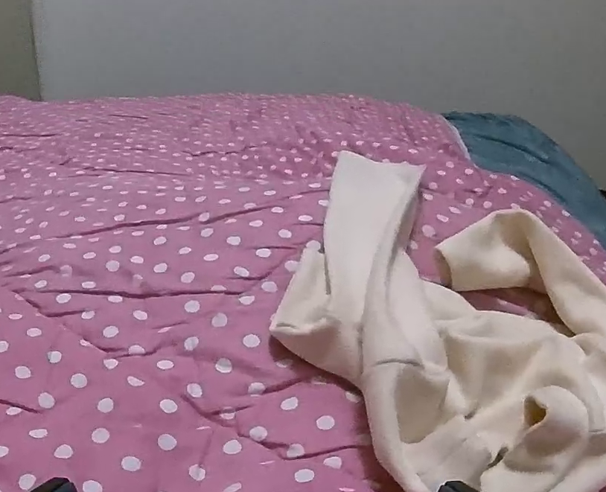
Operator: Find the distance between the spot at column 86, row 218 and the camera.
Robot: 45.0 cm, roughly.
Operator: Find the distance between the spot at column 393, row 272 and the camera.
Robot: 32.8 cm, roughly.
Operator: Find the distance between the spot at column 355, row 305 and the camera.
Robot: 29.7 cm, roughly.
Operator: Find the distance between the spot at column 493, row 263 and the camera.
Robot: 37.0 cm, roughly.
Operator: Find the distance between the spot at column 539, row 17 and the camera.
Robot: 192.0 cm, roughly.
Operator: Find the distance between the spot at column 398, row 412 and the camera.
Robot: 24.3 cm, roughly.
